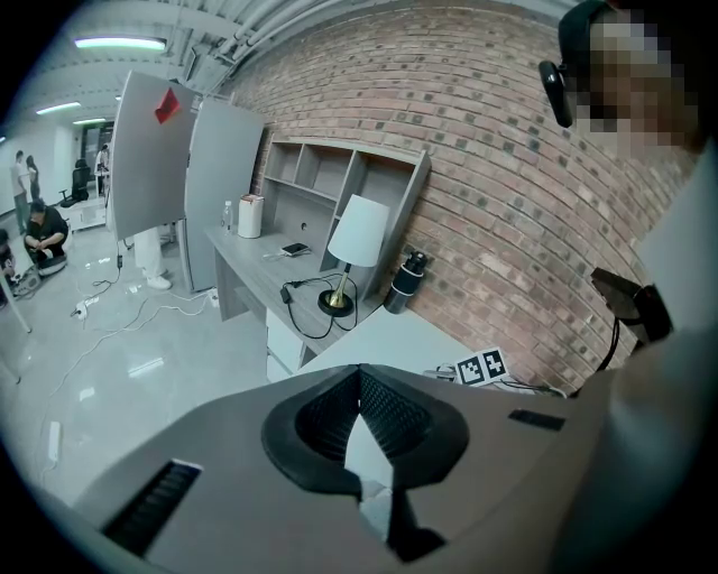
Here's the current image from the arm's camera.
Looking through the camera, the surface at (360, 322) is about fifty-nine centimetres away.
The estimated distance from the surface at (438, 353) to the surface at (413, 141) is eighty-three centimetres.
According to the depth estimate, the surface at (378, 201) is sixty-eight centimetres from the camera.
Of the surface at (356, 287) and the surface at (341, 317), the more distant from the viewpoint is the surface at (356, 287).
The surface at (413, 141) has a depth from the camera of fifty-five centimetres.
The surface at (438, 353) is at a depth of fifty-five centimetres.
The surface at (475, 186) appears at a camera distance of forty-eight centimetres.
